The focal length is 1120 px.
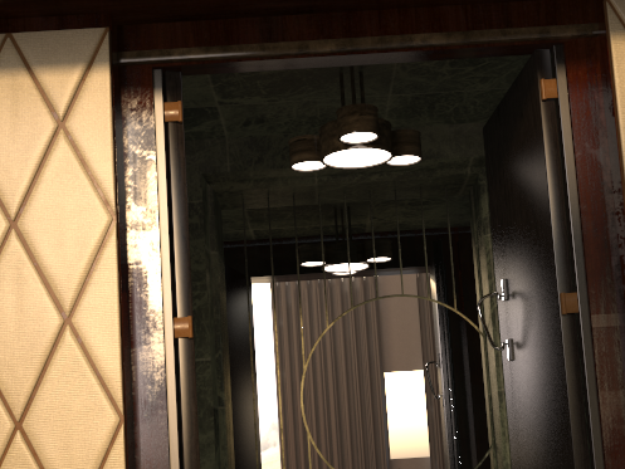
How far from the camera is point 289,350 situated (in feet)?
16.8

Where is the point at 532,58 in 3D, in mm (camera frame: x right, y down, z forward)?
(699, -556, 3596)

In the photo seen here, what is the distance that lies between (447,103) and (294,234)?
98 cm

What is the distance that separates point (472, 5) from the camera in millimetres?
3557

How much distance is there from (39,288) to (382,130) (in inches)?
58.9

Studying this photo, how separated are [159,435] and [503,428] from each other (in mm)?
2041

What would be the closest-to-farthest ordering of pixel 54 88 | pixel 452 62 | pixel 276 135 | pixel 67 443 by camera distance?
pixel 67 443 < pixel 54 88 < pixel 452 62 < pixel 276 135

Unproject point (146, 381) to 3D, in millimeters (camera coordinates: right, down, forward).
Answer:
(-494, 438, 3300)

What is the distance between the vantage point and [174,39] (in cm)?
354

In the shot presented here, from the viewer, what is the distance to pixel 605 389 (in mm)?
3281

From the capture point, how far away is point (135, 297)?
3.36 meters

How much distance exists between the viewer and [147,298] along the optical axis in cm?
336

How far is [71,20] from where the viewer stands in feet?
11.3

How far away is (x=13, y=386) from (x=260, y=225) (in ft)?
7.27

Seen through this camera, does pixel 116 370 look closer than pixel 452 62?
Yes

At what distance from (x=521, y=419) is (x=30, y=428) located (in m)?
1.70

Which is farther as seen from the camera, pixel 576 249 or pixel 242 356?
pixel 242 356

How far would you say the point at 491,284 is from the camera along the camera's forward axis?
4.97m

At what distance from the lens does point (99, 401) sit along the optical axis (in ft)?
10.3

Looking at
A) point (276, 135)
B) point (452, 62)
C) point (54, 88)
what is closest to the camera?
point (54, 88)

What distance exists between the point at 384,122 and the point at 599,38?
0.93m

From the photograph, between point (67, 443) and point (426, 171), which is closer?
point (67, 443)

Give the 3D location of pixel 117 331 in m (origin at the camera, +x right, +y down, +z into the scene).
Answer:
(-0.56, 0.28, 3.20)
